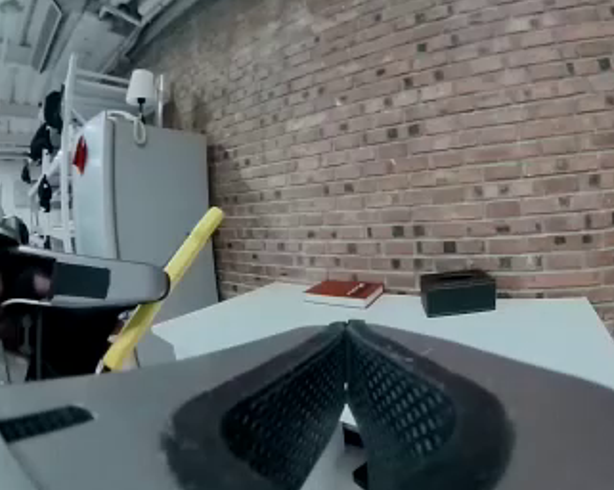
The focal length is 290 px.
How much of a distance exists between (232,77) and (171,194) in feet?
2.206

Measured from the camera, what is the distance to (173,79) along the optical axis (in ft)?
5.490

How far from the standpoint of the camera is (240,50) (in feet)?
4.183

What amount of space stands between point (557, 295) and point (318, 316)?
2.440 feet

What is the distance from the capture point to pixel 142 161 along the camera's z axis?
3.762ft

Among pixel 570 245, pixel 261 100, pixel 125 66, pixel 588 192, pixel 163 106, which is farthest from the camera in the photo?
pixel 125 66

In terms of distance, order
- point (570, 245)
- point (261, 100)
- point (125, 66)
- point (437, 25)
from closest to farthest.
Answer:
point (570, 245) < point (437, 25) < point (261, 100) < point (125, 66)

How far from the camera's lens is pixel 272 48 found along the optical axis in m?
1.151

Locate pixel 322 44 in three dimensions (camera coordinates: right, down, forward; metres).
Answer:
(0.042, -0.812, 0.999)

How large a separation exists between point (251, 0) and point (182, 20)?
74.4cm

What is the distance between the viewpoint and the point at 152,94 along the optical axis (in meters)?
1.342

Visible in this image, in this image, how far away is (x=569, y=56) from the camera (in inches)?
20.43

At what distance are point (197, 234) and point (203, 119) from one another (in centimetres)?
152.5

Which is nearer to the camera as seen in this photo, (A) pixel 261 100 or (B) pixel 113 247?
(B) pixel 113 247

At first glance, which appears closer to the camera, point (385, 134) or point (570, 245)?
point (570, 245)

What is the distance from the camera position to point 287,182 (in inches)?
47.97

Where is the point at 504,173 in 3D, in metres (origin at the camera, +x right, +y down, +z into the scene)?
(0.594, -0.195, 0.729)

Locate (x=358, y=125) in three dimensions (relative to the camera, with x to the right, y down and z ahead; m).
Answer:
(0.184, -0.435, 0.979)

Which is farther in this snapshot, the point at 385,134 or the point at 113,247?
the point at 113,247

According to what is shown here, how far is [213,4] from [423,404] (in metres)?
2.064

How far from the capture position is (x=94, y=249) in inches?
45.06

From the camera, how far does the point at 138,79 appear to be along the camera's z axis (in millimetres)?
1276

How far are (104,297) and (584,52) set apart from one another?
3.764 ft
